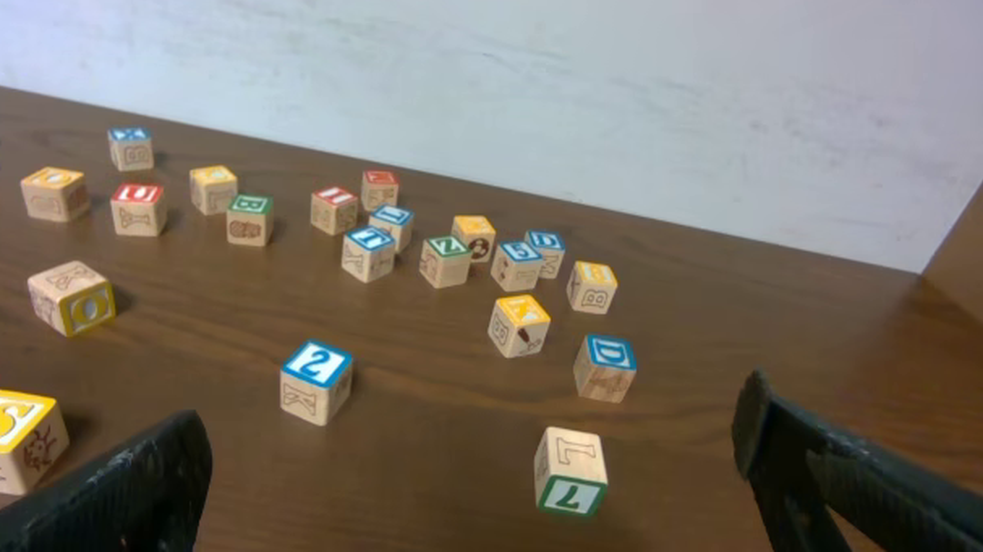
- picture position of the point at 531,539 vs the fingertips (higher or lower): lower
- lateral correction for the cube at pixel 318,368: left
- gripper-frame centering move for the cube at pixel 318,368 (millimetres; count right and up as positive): (-80, -103)
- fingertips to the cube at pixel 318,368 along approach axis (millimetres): 164
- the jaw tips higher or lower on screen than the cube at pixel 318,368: lower
